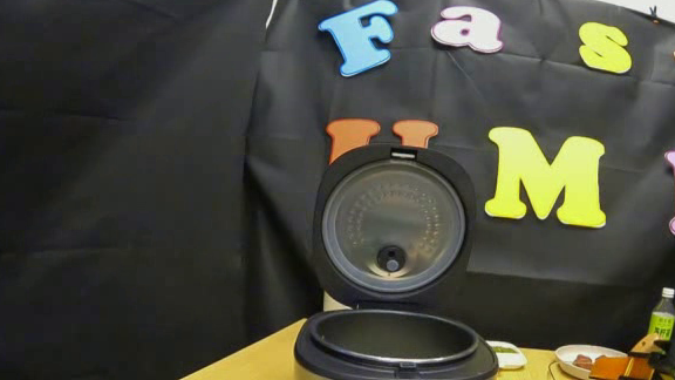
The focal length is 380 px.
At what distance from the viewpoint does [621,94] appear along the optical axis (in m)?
0.860

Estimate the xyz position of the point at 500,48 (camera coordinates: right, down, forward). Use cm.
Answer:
(46.1, -52.4, 100.0)

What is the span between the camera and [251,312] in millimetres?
1018

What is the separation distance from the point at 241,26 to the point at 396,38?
1.617ft

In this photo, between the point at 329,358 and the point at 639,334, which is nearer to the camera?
the point at 329,358

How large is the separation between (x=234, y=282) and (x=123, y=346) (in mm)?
386

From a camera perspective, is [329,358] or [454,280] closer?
[329,358]

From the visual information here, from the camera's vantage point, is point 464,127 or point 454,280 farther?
point 464,127

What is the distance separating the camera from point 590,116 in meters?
0.880

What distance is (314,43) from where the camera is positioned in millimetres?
1187

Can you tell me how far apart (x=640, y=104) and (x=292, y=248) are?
115.5 centimetres

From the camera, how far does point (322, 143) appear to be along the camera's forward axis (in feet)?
3.573

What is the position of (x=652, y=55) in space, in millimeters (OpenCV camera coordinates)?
(970, -614, 840)

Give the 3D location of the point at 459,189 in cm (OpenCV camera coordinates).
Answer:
(17.6, -0.5, 52.6)

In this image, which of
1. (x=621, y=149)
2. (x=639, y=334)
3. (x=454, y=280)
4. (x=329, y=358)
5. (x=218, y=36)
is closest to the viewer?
(x=329, y=358)

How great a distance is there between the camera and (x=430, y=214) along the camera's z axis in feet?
1.808

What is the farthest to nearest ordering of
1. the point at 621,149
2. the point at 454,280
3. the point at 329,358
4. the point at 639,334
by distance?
the point at 621,149, the point at 639,334, the point at 454,280, the point at 329,358

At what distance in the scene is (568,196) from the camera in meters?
0.850

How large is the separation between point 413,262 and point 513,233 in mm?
473

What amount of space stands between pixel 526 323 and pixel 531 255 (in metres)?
0.205

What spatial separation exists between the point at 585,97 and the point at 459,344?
93.8 centimetres

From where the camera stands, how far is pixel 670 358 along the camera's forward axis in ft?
0.588

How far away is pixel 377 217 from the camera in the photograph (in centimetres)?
57.2
